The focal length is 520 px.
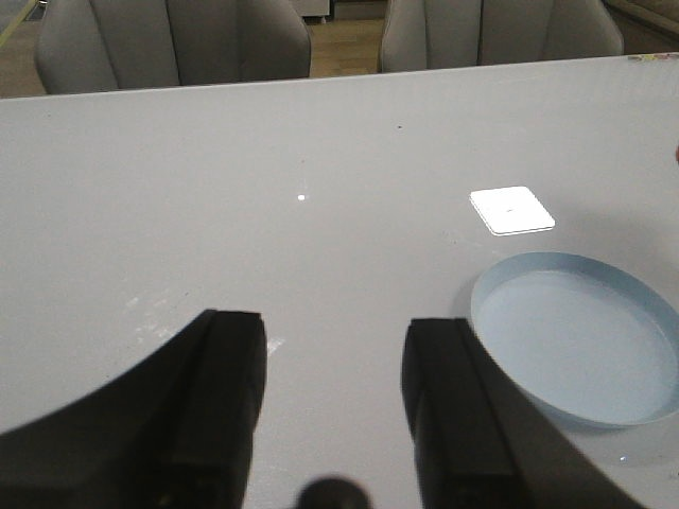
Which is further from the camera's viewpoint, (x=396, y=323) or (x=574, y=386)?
(x=396, y=323)

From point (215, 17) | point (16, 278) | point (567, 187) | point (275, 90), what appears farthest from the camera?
point (215, 17)

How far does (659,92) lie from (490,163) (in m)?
0.375

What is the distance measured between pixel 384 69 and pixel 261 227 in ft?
1.684

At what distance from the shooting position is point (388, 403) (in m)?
0.405

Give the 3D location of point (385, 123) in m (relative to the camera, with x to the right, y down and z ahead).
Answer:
(0.065, -0.155, 0.752)

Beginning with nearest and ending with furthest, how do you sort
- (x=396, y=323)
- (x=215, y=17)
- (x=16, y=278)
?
(x=396, y=323), (x=16, y=278), (x=215, y=17)

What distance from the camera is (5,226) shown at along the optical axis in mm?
565

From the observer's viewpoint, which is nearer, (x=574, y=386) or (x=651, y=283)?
(x=574, y=386)

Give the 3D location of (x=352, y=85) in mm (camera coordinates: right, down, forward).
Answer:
(20, -236, 846)

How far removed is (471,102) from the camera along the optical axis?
0.804 metres

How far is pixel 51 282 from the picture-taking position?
50.2 centimetres

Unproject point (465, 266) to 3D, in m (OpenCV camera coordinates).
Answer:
(0.125, 0.036, 0.523)

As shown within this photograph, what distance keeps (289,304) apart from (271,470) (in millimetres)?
153

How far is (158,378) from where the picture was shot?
0.084 meters

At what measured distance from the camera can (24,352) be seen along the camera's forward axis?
43.9cm

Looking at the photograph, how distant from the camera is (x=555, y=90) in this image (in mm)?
836

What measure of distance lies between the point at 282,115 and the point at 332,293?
14.48 inches

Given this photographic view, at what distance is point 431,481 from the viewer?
0.261ft

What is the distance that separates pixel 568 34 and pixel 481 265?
71.4 centimetres

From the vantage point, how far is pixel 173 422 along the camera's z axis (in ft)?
0.262

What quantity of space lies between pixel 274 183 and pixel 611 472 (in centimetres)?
44.2

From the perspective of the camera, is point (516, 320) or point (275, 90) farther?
point (275, 90)
